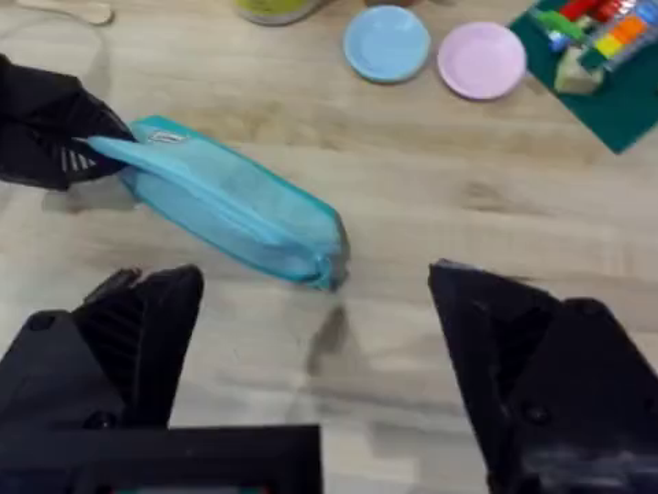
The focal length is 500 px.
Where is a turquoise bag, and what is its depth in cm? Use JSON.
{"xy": [202, 184], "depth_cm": 38.0}
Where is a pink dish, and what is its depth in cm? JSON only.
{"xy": [481, 52], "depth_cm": 47.4}
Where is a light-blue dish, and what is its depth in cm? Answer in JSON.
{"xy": [387, 40], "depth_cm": 48.2}
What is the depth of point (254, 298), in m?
0.452
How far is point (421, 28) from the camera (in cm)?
47.6
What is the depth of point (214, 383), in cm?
44.0
